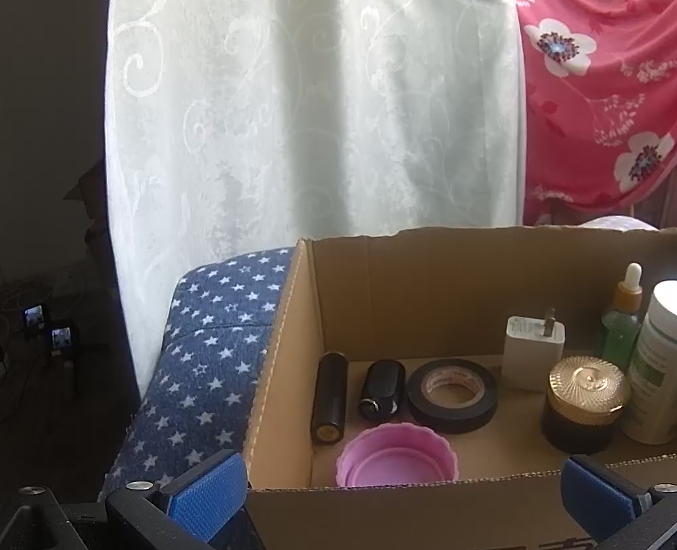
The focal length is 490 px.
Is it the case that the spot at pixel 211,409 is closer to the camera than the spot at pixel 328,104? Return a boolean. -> True
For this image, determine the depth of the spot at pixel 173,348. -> 432 mm
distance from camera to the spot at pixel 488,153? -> 1048 mm
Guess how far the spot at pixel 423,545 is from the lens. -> 168 mm
